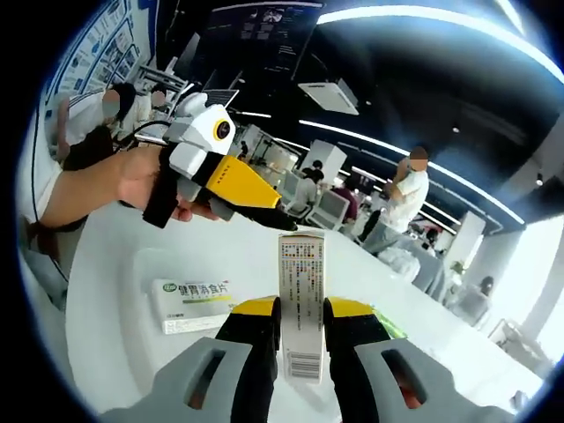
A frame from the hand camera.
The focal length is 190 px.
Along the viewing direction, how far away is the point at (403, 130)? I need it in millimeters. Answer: Its depth is about 3104 mm.
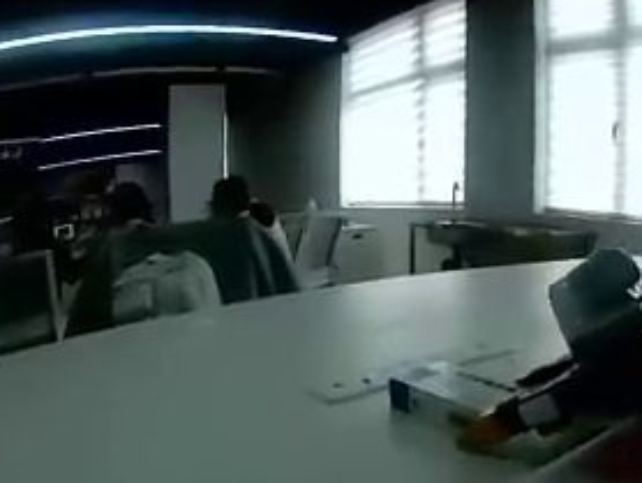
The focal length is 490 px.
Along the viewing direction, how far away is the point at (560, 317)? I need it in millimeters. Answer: Its depth is about 342 mm.
